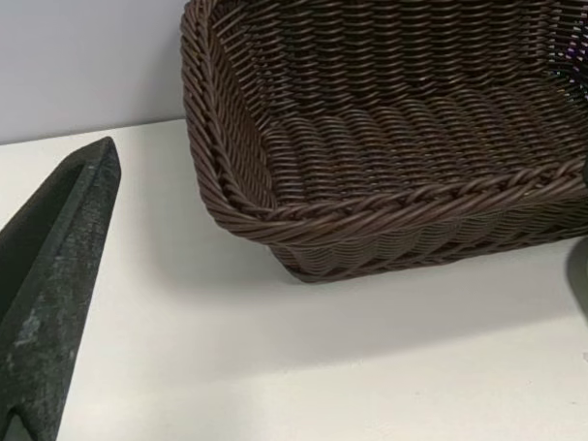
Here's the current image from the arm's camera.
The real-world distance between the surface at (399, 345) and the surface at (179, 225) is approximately 16 centimeters.
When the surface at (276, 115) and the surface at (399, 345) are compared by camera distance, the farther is the surface at (276, 115).
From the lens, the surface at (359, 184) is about 39 centimeters away.
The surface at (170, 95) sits 44 centimeters from the camera.
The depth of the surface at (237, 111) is 38 centimeters.
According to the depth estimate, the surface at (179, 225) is 40 centimeters from the camera.
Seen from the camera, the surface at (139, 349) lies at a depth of 35 centimeters.
